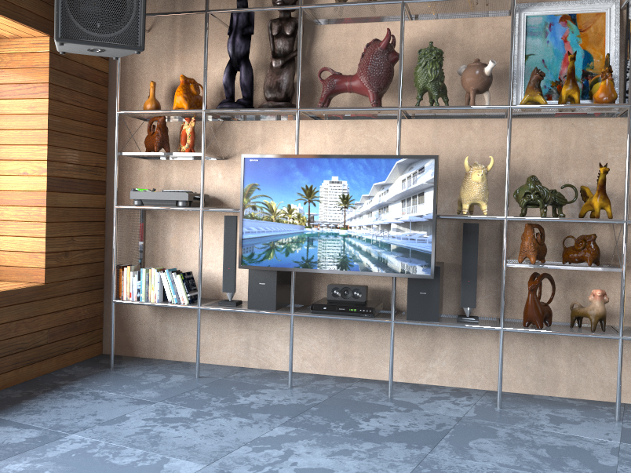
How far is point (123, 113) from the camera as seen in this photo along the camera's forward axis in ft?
13.5

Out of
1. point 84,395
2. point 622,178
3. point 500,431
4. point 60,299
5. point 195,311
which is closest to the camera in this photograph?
point 500,431

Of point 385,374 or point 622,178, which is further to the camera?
point 385,374

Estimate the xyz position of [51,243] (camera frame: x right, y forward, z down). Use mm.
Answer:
(-1542, 4002, 41)

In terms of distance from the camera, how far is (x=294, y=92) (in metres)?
4.07

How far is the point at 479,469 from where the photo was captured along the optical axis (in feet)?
9.09

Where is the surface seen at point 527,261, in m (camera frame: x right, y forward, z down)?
(1.15, 3.84, 0.14)

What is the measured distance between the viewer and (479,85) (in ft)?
12.0

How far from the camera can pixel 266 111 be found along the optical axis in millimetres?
3911

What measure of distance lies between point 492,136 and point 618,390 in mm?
1491

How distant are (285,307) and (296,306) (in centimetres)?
14

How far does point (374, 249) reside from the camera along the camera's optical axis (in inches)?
145

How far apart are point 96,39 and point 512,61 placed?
83.7 inches

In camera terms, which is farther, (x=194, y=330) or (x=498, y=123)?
(x=194, y=330)

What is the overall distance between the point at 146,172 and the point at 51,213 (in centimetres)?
73

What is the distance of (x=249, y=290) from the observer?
398 cm

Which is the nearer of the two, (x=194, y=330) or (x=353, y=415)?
(x=353, y=415)

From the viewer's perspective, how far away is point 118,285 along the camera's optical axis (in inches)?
167

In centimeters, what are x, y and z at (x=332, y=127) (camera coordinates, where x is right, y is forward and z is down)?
(10, 421, -66)

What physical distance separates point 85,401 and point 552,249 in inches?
104

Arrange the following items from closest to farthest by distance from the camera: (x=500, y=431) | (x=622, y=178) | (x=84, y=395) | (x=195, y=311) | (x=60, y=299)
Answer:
(x=500, y=431)
(x=84, y=395)
(x=622, y=178)
(x=60, y=299)
(x=195, y=311)

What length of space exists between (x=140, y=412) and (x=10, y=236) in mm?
1434

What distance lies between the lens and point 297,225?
377cm
